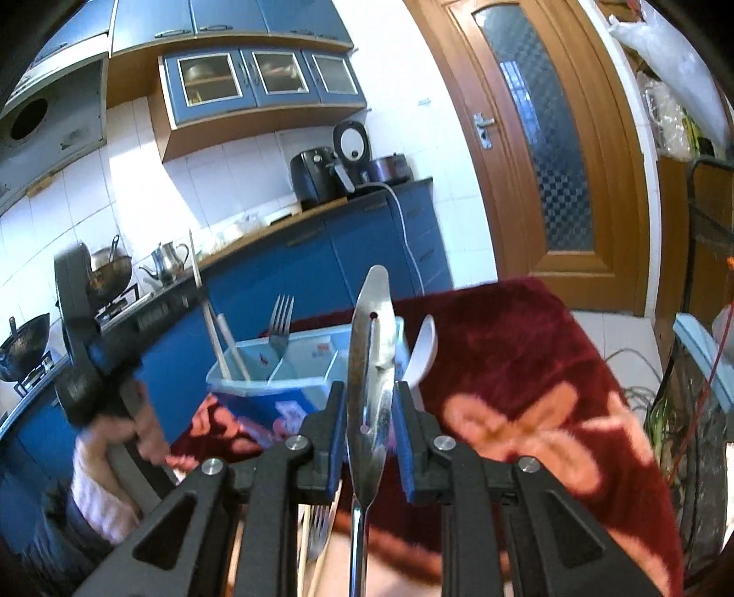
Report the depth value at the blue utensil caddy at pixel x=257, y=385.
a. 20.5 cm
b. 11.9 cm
a
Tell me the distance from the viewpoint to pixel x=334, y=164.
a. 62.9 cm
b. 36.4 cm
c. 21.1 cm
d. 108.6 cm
d
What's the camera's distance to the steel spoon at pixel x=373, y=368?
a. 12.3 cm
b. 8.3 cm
a
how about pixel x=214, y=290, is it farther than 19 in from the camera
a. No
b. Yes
b
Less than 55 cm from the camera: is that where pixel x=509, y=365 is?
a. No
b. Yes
b
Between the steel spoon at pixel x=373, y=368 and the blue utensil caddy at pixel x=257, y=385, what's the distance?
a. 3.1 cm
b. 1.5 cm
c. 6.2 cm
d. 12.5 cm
d
